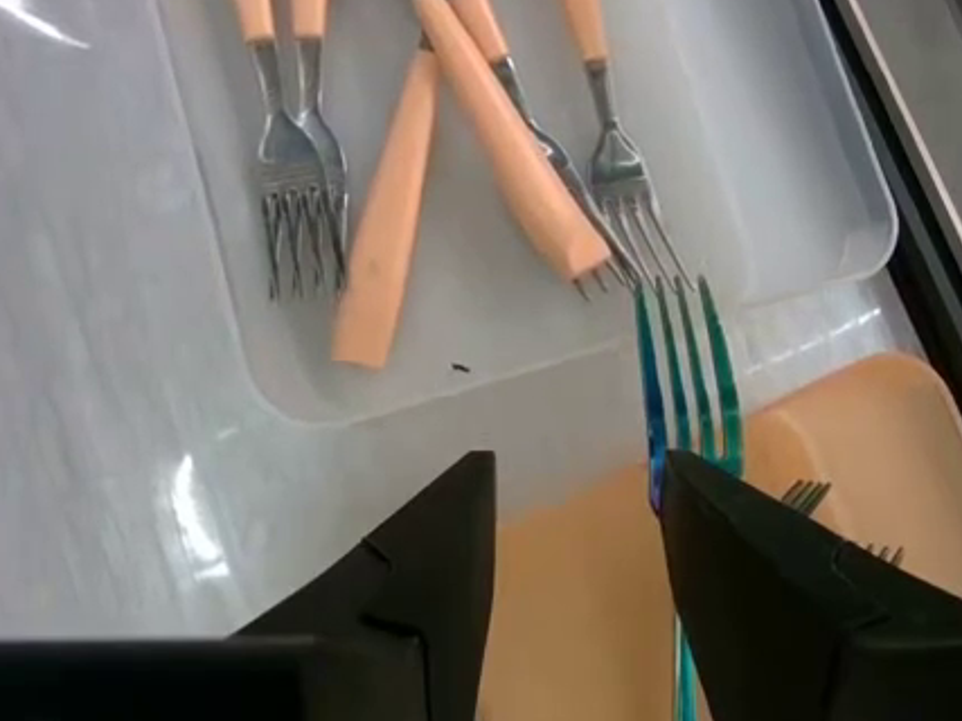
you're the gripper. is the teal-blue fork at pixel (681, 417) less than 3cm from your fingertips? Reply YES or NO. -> NO.
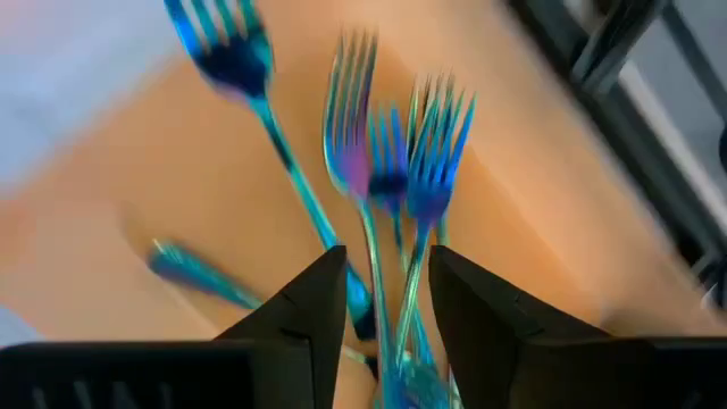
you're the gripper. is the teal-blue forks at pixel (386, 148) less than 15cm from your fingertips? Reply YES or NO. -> YES.
